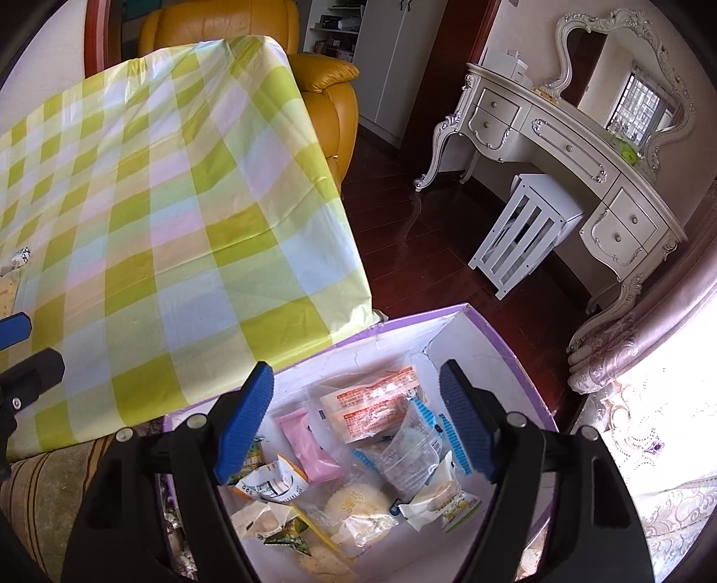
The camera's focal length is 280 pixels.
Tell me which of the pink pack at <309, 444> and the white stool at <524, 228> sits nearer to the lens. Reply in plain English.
The pink pack, by the look of it.
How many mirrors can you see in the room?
I can see one mirror.
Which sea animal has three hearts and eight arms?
The octopus.
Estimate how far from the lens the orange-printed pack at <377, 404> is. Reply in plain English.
About 0.256 meters.
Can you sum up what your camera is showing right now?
My gripper is over an open box of packets and wrappers, beside a table with a checked cover, with an ornate white dressing table and a yellow-brown leather armchair further back.
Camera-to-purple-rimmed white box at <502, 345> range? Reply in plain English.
It's 0.248 meters away.
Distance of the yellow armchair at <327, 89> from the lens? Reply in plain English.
Roughly 0.824 meters.
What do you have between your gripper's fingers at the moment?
Nothing, they're empty.
